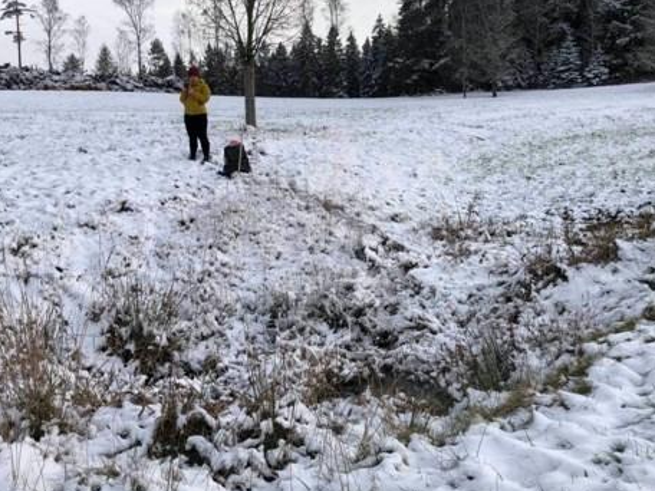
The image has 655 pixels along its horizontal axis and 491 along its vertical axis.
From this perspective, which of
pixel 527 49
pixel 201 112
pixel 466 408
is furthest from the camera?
pixel 527 49

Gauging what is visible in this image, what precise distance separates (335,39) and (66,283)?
51.6 metres

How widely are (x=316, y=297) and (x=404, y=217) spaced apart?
394 cm

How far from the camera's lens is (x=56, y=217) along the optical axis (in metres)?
8.47

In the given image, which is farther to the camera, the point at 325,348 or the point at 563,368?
the point at 325,348

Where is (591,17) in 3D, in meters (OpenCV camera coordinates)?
(20.89, -18.04, 42.44)

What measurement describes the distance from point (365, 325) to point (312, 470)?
3.39 metres

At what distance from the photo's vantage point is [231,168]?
11302mm

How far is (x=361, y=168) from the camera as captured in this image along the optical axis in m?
13.4

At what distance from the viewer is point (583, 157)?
14851 mm

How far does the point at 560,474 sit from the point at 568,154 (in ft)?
45.3

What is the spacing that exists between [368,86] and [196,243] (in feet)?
161

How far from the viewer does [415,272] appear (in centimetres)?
853

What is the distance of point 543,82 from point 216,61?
30049mm

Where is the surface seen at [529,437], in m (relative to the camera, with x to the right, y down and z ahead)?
(1.52, 1.44, 3.99)

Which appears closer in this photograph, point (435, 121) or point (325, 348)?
point (325, 348)

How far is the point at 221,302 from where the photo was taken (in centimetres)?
744

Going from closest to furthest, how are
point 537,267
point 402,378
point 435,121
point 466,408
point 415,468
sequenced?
point 415,468 → point 466,408 → point 402,378 → point 537,267 → point 435,121

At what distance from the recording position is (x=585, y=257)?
301 inches

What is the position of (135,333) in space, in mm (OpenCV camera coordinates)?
(-2297, 1058, 6345)

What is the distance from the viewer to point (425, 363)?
6.24 meters

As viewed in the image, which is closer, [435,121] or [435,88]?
[435,121]

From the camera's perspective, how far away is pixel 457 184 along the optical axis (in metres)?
13.2
